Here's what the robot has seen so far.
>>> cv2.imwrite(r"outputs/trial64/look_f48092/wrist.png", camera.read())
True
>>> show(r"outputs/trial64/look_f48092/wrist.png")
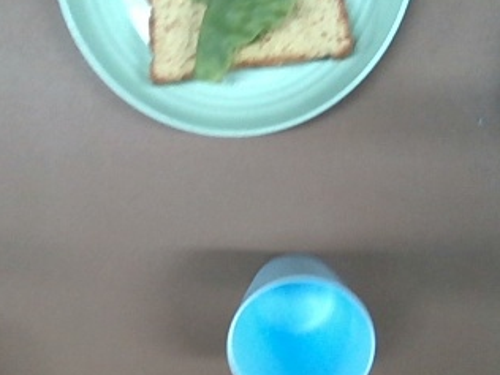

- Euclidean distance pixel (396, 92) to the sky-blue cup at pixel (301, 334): 6.5 inches.
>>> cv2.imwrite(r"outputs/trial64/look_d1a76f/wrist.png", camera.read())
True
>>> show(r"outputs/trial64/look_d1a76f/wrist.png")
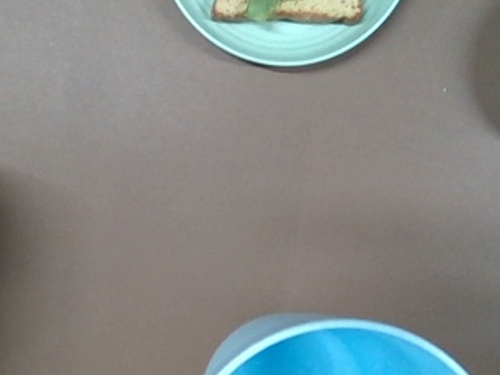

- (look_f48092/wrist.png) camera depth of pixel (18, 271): 15.7 inches.
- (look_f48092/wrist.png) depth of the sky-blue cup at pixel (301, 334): 15.8 inches.
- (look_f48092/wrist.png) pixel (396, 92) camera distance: 14.8 inches.
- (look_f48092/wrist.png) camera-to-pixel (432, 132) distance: 14.9 inches.
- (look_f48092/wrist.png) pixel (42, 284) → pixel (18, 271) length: 0.7 inches.
